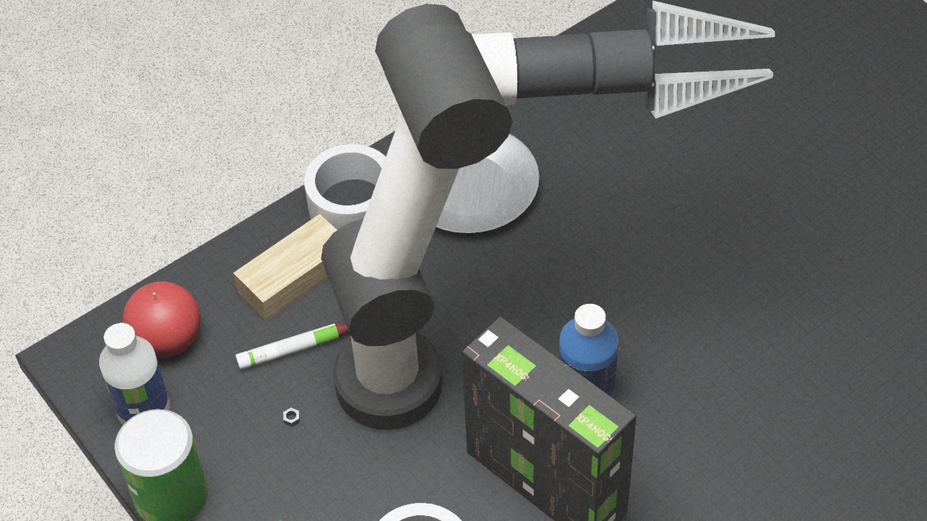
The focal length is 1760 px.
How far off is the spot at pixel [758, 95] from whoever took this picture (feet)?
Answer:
Depth: 6.8 feet.
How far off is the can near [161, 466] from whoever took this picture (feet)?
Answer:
Depth: 5.4 feet.
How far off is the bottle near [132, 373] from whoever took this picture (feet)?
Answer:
Depth: 5.7 feet.
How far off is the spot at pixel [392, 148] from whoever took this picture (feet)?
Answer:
Depth: 5.1 feet.
